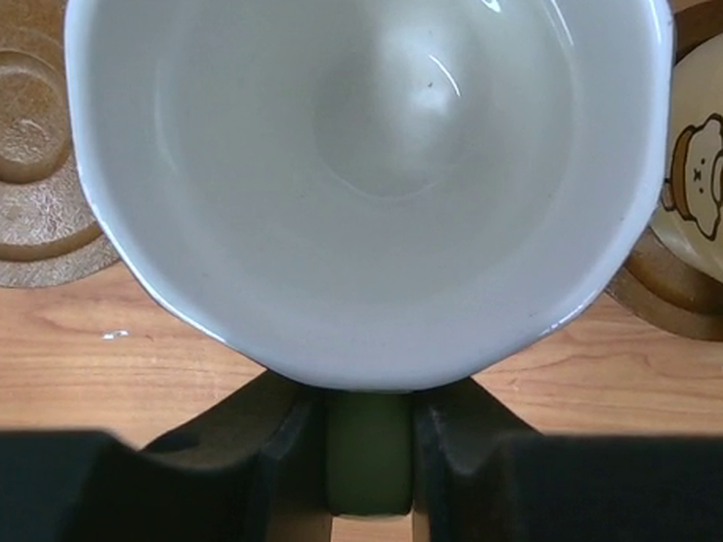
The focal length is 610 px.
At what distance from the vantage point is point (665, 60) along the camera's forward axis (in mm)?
83

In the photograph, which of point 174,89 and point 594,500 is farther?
point 174,89

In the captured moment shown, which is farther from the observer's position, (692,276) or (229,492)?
(692,276)

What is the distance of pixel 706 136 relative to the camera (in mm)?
138

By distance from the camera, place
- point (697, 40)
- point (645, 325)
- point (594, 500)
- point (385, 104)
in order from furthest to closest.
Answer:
point (645, 325)
point (697, 40)
point (385, 104)
point (594, 500)

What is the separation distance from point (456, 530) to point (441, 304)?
0.160 ft

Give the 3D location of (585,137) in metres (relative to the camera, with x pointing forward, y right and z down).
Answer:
(0.094, 0.035, -0.021)

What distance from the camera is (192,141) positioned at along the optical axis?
0.324ft

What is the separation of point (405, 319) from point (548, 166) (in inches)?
1.36

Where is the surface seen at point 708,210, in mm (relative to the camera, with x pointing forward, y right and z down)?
(140, 83, -14)

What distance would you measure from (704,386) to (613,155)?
15.7 cm

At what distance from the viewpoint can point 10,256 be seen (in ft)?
0.675

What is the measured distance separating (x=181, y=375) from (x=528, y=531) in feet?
0.668

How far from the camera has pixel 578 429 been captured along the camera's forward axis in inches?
8.49

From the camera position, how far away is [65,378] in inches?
8.80

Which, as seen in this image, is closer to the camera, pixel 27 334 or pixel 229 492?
pixel 229 492

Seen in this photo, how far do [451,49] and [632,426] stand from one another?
163 mm

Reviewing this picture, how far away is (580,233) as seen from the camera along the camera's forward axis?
0.092 metres

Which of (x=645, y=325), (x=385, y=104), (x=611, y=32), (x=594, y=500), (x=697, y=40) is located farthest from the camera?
(x=645, y=325)

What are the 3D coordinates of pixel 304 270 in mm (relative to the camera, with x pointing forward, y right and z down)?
(102, -9, 0)

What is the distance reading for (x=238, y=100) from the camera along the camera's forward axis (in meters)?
0.105

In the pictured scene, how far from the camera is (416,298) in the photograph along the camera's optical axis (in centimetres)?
9.9

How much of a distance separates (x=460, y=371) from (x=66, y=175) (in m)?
0.159
